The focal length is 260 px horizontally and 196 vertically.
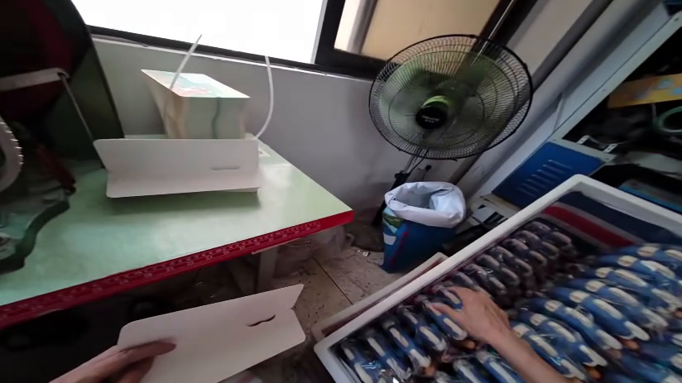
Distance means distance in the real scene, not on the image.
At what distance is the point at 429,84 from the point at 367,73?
290 mm

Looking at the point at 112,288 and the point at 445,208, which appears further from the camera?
the point at 445,208

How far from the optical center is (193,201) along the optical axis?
472 mm

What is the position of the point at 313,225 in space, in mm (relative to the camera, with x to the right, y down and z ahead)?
(-54, 90, 498)

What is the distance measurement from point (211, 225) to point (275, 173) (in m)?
0.234

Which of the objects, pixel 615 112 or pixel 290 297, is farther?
pixel 615 112

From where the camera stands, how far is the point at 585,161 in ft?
3.203

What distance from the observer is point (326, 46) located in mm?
893

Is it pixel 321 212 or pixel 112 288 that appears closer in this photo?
pixel 112 288

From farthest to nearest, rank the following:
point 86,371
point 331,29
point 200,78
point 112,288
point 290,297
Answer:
point 331,29, point 200,78, point 290,297, point 112,288, point 86,371

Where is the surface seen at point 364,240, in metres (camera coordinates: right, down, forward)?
(0.135, 0.397, 1.515)

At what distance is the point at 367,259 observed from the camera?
4.536ft

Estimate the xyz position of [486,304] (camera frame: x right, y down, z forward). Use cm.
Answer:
(25.9, 27.2, 44.5)

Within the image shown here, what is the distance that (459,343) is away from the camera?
0.572 m

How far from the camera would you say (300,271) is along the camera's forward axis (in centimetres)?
121.8

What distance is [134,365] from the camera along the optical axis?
0.249 meters

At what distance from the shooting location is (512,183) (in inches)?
46.53

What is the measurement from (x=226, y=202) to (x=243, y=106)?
0.280 metres

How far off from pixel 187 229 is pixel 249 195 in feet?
0.493

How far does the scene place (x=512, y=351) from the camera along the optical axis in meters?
0.354

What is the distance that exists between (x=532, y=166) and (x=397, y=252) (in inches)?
30.12

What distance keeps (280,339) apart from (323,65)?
1.028m

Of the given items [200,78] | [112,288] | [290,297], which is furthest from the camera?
[200,78]
